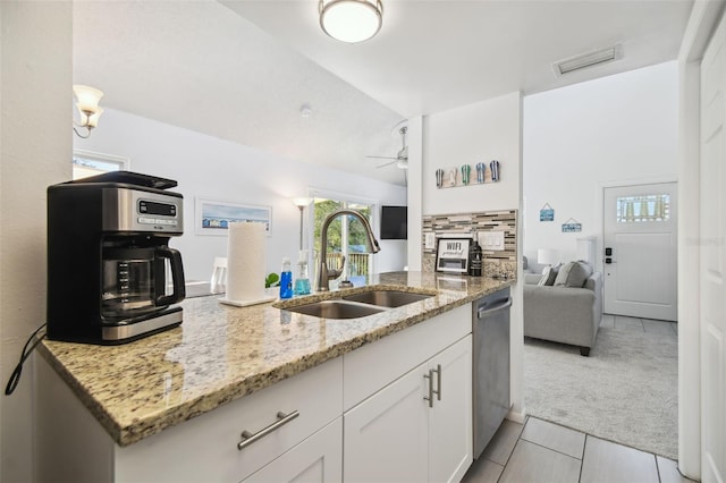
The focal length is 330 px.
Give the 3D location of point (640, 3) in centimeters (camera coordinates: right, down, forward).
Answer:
(117, -100, 137)

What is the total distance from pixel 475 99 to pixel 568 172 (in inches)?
163

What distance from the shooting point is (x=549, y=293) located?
3.40m

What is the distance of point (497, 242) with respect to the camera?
222 centimetres

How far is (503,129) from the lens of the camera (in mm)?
2217

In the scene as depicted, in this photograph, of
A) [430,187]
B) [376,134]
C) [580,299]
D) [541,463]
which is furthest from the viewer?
[376,134]

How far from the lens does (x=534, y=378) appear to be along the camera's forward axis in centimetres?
274

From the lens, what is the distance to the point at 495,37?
1620mm

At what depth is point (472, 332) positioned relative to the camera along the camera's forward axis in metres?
1.59

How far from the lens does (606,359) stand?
3146mm

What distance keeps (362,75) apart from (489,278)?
1.53 metres

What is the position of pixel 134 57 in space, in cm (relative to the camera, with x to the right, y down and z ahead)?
(-199, -160, 283)

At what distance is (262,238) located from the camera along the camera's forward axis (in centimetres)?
122

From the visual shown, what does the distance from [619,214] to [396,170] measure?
375 centimetres

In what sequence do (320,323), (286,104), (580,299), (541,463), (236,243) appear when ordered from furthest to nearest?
1. (286,104)
2. (580,299)
3. (541,463)
4. (236,243)
5. (320,323)

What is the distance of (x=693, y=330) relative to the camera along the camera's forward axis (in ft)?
5.16

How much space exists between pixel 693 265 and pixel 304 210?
4.41 meters

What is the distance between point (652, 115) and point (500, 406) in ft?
17.3

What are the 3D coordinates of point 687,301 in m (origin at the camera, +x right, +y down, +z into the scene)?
(1.59, 0.29, 1.59)

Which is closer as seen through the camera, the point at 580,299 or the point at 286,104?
the point at 580,299

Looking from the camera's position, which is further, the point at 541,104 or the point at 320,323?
the point at 541,104

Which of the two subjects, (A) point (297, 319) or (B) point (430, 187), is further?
(B) point (430, 187)

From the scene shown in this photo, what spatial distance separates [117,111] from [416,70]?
310 cm
